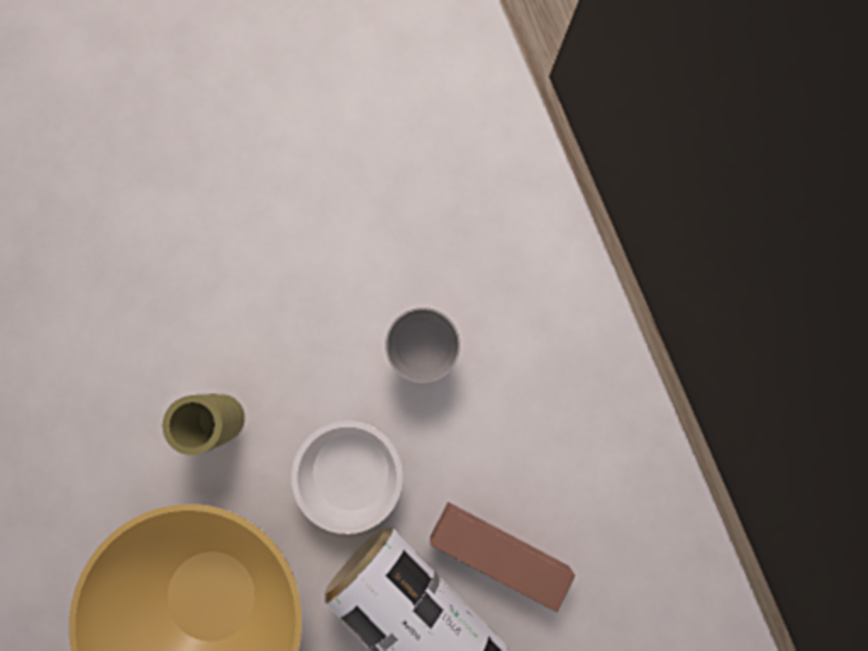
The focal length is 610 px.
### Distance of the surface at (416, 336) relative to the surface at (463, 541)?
154 mm

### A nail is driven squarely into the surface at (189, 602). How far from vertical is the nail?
0°

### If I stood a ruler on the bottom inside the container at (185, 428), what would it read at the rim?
50 mm

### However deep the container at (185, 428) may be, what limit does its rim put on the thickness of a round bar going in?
31 mm

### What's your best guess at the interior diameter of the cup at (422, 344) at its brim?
50 mm

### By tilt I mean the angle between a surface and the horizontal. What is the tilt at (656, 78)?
90°

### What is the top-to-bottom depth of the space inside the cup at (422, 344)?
36 mm

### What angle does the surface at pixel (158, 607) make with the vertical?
53°

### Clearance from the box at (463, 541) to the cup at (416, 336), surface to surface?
93 mm

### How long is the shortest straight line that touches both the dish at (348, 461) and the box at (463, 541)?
35 mm

